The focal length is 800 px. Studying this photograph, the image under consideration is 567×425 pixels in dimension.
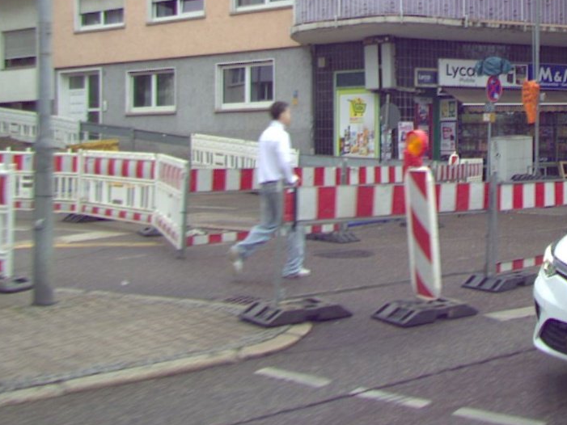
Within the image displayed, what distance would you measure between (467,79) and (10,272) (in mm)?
15308

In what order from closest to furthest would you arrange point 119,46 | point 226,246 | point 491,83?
1. point 226,246
2. point 491,83
3. point 119,46

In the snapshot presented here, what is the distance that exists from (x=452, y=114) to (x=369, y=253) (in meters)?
12.3

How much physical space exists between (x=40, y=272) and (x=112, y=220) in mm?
4187

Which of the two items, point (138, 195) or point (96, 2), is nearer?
point (138, 195)

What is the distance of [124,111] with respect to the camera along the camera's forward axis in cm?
2702

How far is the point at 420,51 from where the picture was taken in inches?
803

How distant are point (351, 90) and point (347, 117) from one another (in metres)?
0.72

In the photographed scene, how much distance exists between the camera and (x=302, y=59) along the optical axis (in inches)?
877

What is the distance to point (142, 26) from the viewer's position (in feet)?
85.7

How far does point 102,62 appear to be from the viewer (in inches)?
1088

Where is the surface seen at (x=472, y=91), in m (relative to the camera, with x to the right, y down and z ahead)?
(4.87, -2.97, 20.16)

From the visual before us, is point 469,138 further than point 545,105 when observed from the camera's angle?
Yes

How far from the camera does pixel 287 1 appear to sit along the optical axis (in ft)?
73.6

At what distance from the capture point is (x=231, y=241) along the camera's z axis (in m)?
8.09

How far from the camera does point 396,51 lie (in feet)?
66.3

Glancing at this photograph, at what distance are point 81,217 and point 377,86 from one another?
961 centimetres

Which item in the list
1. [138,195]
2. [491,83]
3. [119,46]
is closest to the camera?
[138,195]

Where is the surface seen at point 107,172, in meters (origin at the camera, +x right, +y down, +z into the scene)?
(-2.61, -0.60, 12.65)

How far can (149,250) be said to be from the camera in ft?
32.6

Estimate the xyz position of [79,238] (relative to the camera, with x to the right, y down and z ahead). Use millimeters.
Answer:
(-2555, 293, 10882)

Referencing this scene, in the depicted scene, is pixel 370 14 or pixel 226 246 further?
pixel 370 14

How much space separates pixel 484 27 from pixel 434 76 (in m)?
1.85
